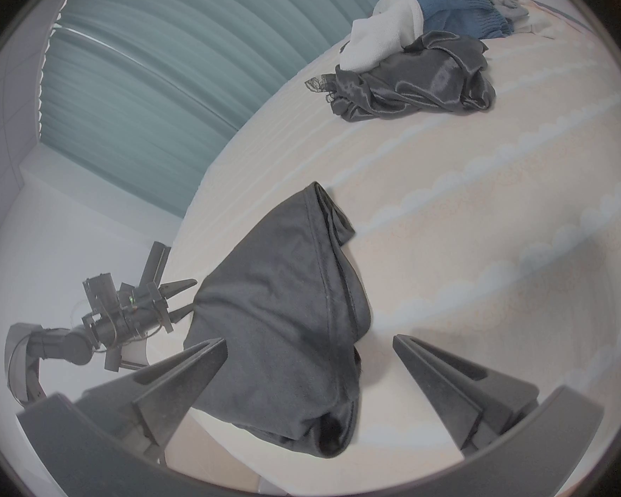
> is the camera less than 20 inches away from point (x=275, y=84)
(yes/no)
No.
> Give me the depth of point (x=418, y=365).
2.6 inches.
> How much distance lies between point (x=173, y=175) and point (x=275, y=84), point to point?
57.0 inches.
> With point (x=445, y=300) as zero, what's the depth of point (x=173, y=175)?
60.9 inches.
